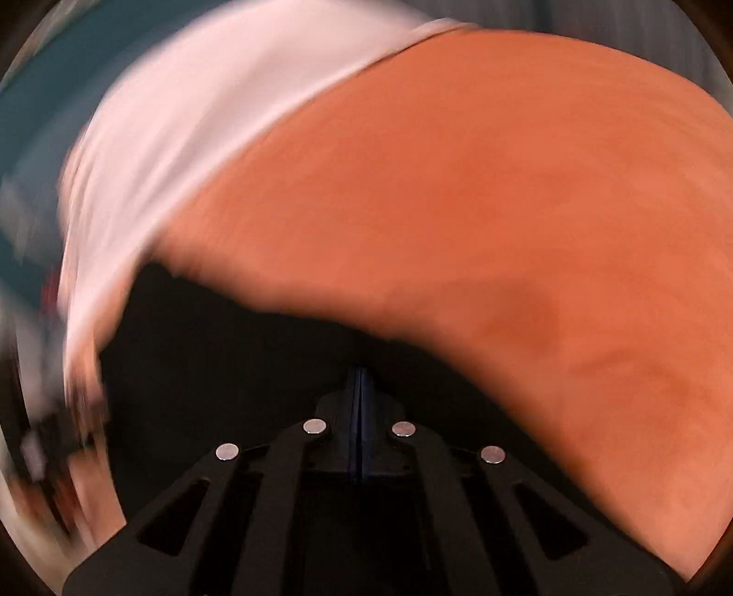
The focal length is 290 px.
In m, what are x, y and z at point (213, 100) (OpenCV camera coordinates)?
(-0.305, -0.393, 0.407)

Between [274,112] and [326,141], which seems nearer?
[326,141]

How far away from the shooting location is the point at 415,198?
185 mm

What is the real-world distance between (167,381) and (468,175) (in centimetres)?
26.9

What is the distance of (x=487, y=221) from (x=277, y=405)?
15.7cm

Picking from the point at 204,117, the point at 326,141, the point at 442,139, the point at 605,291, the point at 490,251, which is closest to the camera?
the point at 605,291

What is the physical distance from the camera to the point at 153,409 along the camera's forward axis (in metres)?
0.162

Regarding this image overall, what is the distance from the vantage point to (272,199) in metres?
0.261

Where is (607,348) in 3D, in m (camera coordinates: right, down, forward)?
(0.107, 0.022, 0.092)

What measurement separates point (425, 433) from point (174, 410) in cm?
17.8

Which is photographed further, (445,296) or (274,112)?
(274,112)

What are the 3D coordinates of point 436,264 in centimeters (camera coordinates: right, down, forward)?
(3.7, -1.8, 15.0)

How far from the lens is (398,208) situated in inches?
7.32

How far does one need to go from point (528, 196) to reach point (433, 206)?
65 mm

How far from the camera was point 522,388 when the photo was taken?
10.1 centimetres

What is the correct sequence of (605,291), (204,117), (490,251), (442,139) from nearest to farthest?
(605,291)
(490,251)
(442,139)
(204,117)

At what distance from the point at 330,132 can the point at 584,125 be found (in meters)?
0.294

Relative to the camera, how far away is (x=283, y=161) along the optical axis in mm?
308

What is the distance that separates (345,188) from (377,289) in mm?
110

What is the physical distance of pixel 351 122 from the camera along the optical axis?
0.313 meters

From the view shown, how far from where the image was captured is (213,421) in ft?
0.477

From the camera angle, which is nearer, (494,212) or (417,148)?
(494,212)

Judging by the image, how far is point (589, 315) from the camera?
10.3cm
